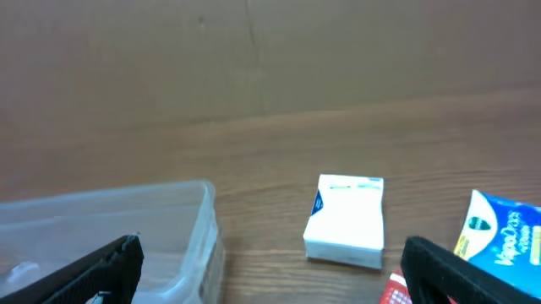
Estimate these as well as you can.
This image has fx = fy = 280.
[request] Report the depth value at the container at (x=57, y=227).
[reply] Approx. 0.360 m
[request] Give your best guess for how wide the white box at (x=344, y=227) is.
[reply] Approx. 0.078 m
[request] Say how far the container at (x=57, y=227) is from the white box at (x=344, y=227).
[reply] Approx. 0.368 m
